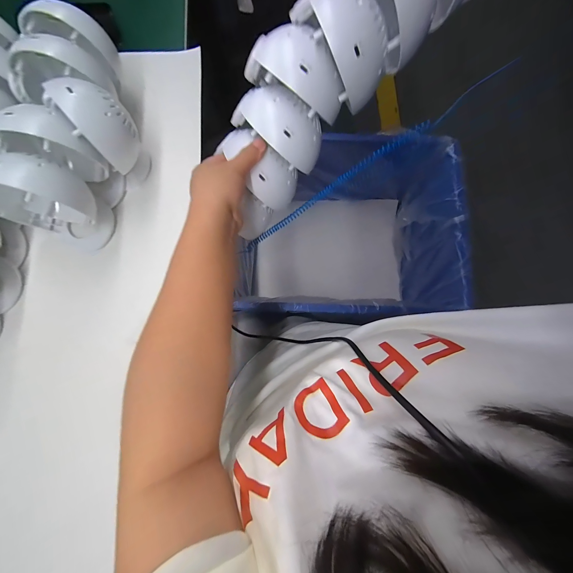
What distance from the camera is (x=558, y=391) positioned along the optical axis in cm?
12.9

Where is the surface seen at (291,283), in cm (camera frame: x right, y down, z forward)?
(1.7, -1.1, 85.6)

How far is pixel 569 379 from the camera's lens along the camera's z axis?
0.130m

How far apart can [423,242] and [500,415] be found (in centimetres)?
62.0

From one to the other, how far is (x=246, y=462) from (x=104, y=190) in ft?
1.344

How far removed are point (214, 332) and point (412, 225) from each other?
0.672 m

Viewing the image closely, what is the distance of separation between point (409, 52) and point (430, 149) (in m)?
0.430

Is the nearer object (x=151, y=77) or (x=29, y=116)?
(x=29, y=116)

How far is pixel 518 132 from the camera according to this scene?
42.8cm

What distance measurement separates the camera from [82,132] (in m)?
0.284

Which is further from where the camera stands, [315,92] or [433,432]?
[315,92]

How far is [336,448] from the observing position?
0.173 meters

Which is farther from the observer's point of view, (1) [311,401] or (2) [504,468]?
(1) [311,401]

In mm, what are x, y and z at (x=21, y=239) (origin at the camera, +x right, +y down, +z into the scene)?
(-378, -68, 367)

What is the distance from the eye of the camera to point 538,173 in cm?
41.1

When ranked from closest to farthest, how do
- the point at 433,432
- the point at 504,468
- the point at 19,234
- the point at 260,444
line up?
the point at 504,468, the point at 433,432, the point at 260,444, the point at 19,234

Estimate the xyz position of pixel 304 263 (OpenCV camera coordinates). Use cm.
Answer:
(6.1, -7.7, 84.8)

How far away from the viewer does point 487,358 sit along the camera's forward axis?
0.165 meters

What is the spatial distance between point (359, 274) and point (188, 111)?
618 millimetres

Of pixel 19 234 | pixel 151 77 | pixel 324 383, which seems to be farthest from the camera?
pixel 151 77

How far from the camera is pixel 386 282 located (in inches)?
31.93

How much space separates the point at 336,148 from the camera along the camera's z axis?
2.005ft

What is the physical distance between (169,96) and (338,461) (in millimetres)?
540
